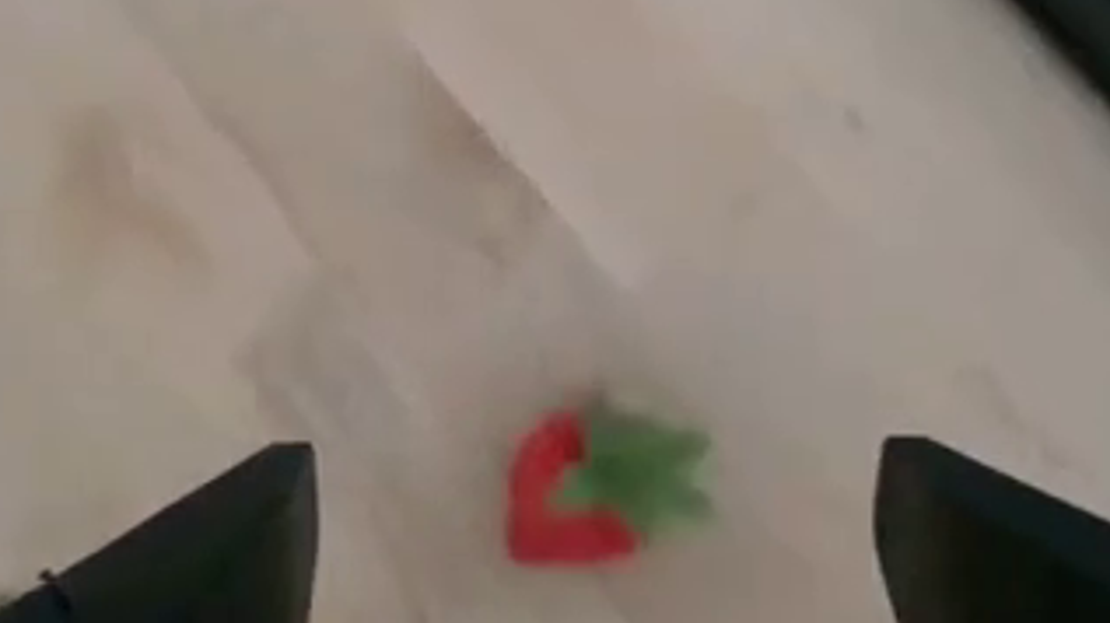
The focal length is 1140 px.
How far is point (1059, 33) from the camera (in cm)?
26.0
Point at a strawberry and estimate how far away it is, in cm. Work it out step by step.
Location: (607, 491)
Opposite edges: (509, 484), (695, 484)
Size in the image = 695 - 509 = 186 px
Physical size ~ 4.1 cm
Distance = focal length * physical size / size in the image = 1140 * 4.1 / 186 = 25.1 cm
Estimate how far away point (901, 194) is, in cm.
26.0
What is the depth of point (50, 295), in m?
0.26
